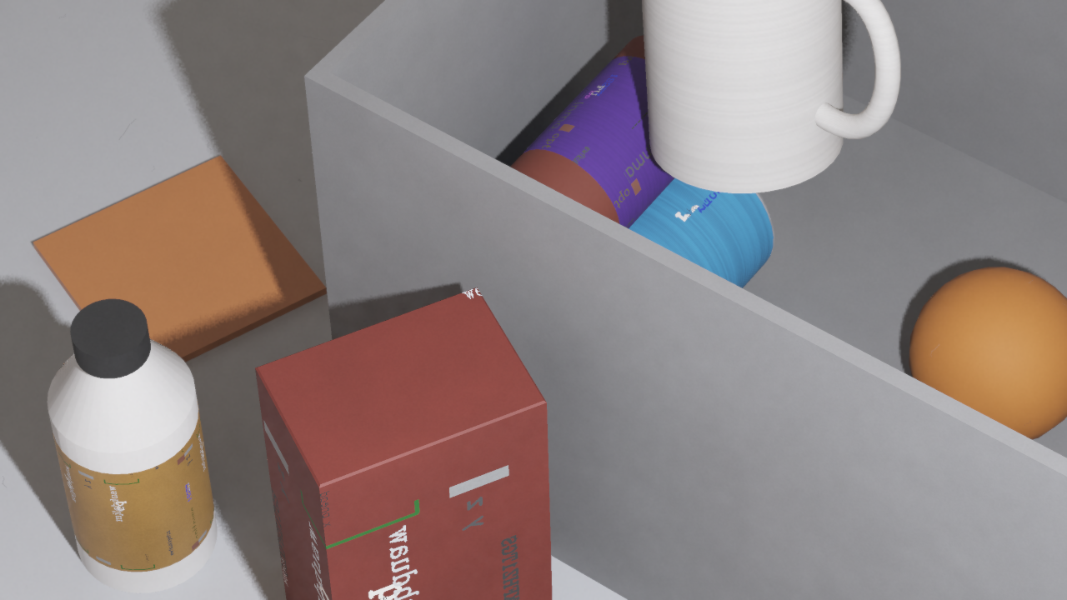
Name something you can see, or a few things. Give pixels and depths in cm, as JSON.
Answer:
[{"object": "tile", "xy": [185, 260], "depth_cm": 147.0}]

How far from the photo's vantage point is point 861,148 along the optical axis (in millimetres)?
1508

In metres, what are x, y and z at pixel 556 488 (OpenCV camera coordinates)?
(0.009, 0.077, 1.326)

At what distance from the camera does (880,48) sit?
1.254 m

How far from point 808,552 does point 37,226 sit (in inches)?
17.09

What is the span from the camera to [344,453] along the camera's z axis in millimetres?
1182

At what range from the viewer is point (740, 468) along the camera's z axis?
4.043 feet

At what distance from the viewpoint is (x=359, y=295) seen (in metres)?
1.323

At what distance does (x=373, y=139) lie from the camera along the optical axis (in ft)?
4.071

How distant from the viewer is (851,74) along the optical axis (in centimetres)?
151.8

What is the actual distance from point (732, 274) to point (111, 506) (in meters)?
0.285

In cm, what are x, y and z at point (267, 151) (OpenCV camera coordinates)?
(-12.4, -6.9, 151.9)

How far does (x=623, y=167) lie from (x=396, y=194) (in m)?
0.125

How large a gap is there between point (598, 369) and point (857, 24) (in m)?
0.313

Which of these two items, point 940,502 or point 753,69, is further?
point 753,69

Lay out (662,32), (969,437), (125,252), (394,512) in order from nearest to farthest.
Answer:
(969,437)
(394,512)
(662,32)
(125,252)

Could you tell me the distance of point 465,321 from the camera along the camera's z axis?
1.222 meters

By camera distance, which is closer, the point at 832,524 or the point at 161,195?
the point at 832,524
